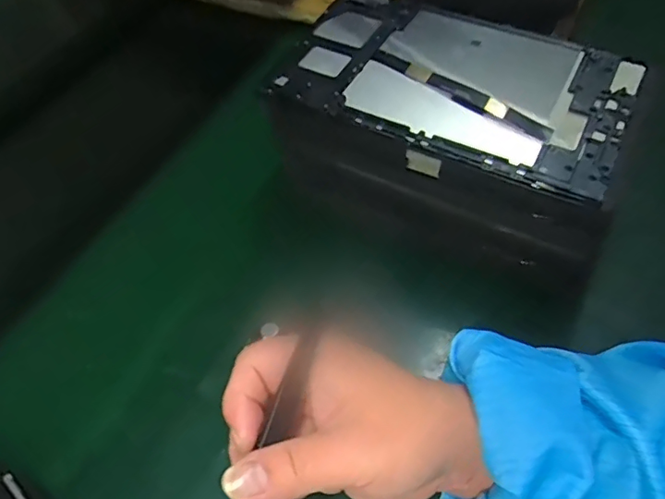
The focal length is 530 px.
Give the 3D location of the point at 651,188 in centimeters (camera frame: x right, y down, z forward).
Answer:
(32.4, -6.2, 53.0)

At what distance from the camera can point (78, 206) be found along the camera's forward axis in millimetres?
694

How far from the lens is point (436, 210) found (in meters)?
0.37

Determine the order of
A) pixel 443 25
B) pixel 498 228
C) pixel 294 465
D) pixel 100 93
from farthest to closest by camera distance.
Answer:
pixel 100 93 > pixel 443 25 > pixel 498 228 > pixel 294 465

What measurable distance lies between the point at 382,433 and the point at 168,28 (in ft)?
2.04

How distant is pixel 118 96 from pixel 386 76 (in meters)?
0.44

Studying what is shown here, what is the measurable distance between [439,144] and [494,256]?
100 mm

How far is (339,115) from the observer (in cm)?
35.4

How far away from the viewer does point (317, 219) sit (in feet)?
1.45

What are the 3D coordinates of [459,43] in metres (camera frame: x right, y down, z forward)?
(0.095, -0.152, 0.398)

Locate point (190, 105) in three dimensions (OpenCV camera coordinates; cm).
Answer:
(-18.6, -18.9, 71.8)

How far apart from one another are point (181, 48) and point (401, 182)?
455 mm

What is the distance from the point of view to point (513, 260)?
0.38 m

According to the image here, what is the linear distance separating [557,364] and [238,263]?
30.3 cm

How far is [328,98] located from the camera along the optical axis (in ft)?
1.20

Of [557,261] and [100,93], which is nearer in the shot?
[557,261]

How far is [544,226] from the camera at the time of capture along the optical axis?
0.33 metres

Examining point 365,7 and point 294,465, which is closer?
point 294,465

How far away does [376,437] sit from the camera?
22.5 cm

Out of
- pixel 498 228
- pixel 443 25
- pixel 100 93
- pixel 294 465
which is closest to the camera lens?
pixel 294 465

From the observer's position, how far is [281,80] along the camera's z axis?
1.238 ft

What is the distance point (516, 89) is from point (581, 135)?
0.226 ft

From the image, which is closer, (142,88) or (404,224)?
(404,224)
